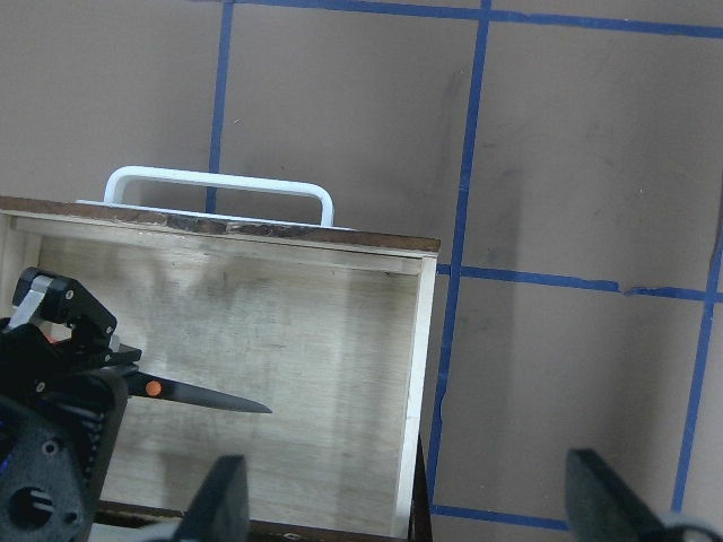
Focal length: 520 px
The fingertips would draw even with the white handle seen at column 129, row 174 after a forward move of 24cm.
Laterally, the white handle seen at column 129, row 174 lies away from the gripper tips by 19cm left.
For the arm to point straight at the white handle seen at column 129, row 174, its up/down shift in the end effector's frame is 11cm up.
